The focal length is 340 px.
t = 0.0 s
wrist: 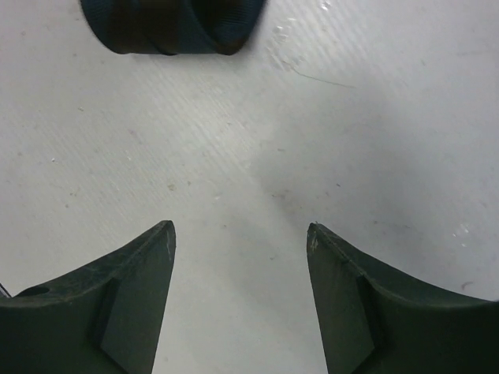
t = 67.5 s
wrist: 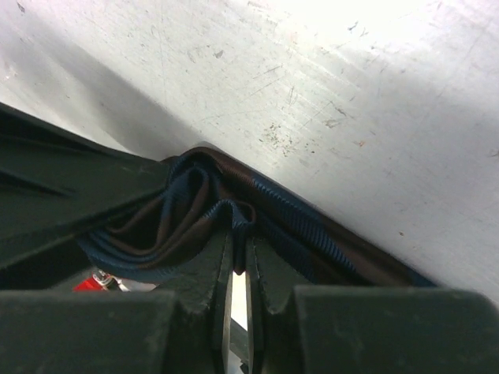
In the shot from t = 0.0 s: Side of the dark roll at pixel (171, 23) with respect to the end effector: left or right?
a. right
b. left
b
